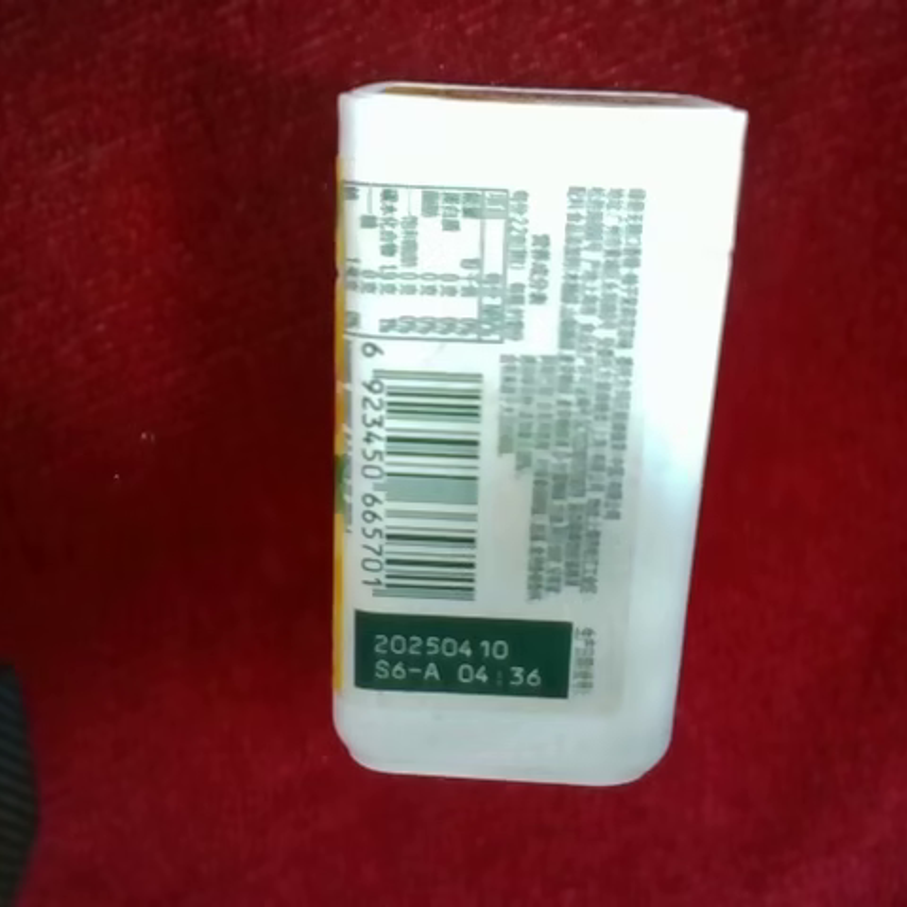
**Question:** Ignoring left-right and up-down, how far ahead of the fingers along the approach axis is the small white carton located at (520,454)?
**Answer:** 1.3 centimetres.

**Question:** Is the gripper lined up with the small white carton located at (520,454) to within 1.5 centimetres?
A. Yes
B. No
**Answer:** B

